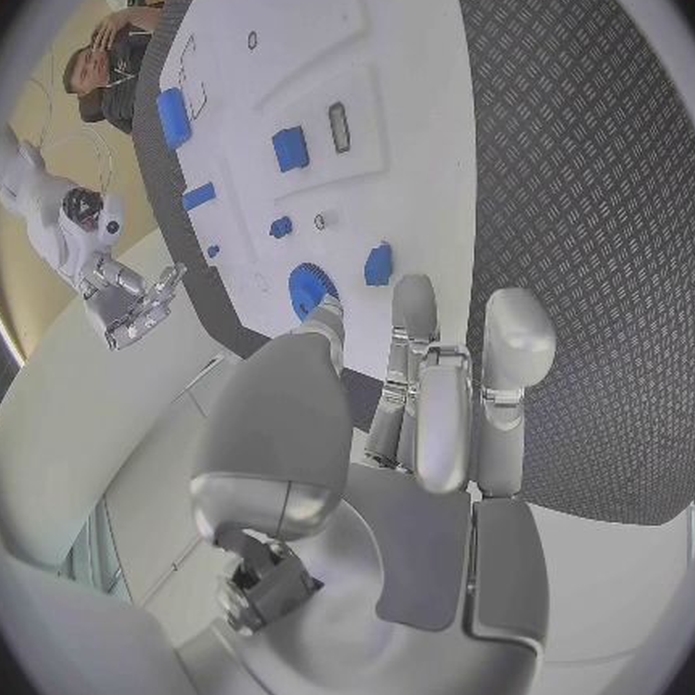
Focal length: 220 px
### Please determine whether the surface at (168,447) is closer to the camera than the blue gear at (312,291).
No

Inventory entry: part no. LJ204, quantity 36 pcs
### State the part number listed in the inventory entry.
The part number listed is LJ204.

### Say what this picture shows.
A robot's grey and silver hand reaches toward a white work surface with several blue parts on it, while another white robotic arm and a person are visible at the upper left.

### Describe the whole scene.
A wide-angle view looks past a large robotic hand at a white board holding blue pieces of various shapes, including a toothed wheel. The board sits on a dark textured surface. At the left are a second robotic hand and arm, with a person in dark clothing near the top corner.

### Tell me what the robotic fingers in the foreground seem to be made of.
They seem to be made of smooth grey plastic or metal with silvery metal joints.

